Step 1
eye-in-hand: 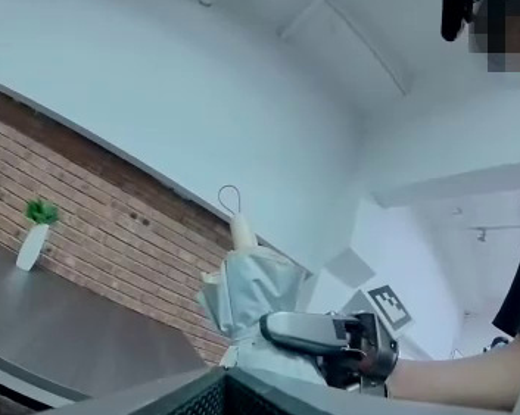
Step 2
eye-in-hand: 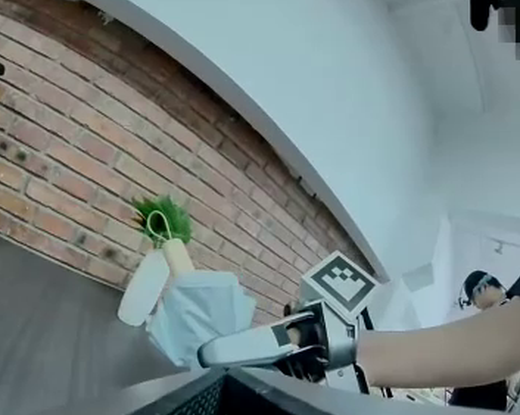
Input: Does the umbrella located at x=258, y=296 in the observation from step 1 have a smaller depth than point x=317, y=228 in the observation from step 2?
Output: yes
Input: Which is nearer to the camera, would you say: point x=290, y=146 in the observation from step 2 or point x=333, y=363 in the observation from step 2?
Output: point x=333, y=363 in the observation from step 2
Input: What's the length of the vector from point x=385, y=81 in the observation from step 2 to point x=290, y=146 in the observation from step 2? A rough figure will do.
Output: 0.93 meters
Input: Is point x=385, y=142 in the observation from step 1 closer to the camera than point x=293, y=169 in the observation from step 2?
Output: no
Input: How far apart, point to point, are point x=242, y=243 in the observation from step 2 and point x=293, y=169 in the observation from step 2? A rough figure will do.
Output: 0.39 meters
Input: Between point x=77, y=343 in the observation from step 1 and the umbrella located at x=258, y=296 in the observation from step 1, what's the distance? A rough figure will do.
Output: 0.51 meters
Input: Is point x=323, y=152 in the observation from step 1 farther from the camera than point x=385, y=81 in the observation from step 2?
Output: yes
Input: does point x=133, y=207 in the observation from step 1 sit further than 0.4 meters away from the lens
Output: yes
